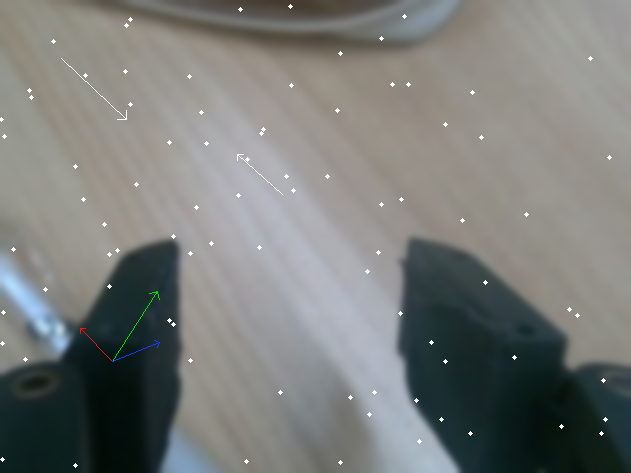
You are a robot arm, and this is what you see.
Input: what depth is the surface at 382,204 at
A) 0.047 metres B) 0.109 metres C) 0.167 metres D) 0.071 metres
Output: C
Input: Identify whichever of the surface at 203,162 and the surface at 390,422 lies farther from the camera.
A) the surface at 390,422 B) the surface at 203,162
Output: B
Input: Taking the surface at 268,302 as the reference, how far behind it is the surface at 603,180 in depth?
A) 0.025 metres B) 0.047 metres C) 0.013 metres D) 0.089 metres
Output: A
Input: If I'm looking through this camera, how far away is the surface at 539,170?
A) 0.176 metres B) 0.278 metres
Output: A
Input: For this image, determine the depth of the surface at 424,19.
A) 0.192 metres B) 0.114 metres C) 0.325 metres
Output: A
